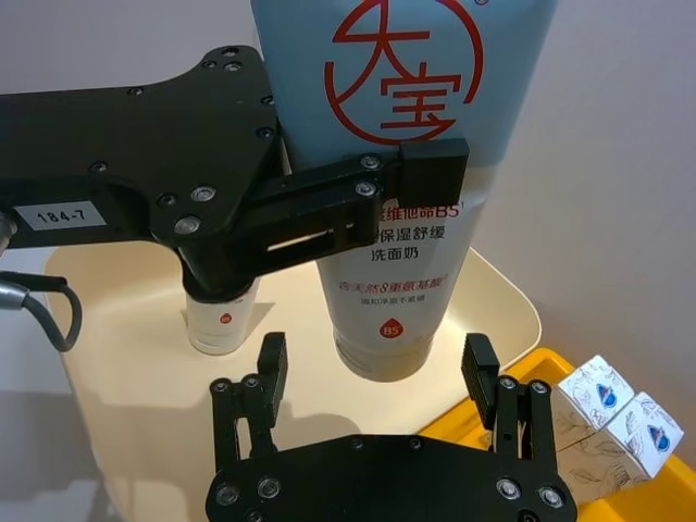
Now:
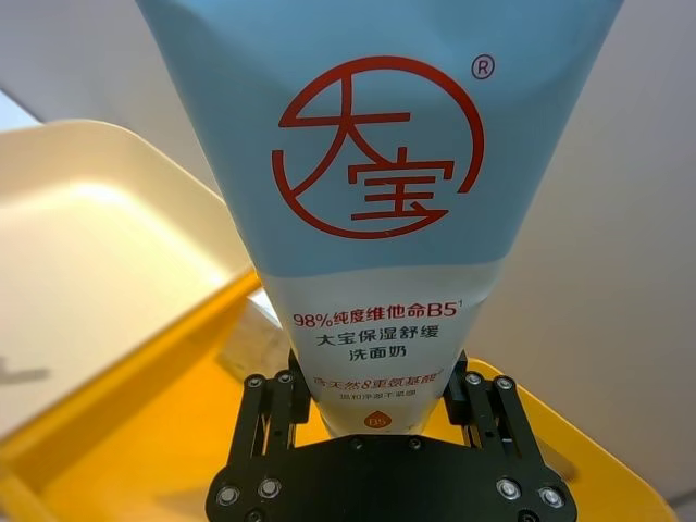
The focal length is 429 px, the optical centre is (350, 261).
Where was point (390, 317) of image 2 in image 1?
moved
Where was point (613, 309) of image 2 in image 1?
out of view
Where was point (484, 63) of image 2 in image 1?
moved
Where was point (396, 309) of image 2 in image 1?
moved
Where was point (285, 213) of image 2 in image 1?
moved
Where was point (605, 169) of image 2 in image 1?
out of view
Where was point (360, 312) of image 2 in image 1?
moved
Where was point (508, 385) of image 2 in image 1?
on the gripper
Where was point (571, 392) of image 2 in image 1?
out of view
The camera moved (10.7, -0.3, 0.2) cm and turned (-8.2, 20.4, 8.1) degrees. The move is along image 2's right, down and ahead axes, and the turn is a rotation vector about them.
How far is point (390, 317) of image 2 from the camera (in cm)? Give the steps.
Same point in image 1: it moved, so can't triangulate
Depth by eye ~ 10.7 cm
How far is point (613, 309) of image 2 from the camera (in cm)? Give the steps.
Same point in image 1: out of view, so can't triangulate
Depth by eye ~ 28.5 cm
